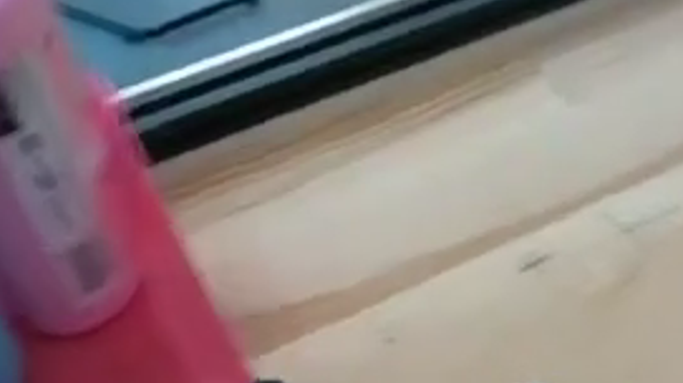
[request] What's nearer the camera in this picture, the point at (79,225) or the point at (258,160)?
[reply] point at (79,225)
[request] I need to know if the point at (646,238) is closer than 0.66 m to the camera.
[reply] yes
[request] Where along the depth axis is the point at (621,235), counting from the camera, in m?
[reply] 0.303
[request] From where this photo was taken, how far away is the point at (407,379), in m?
[reply] 0.265
[request] What distance separates the point at (187,86) from the camera, in m?
[reply] 0.324
[request] Camera distance of the point at (359,59), in m?
[reply] 0.340
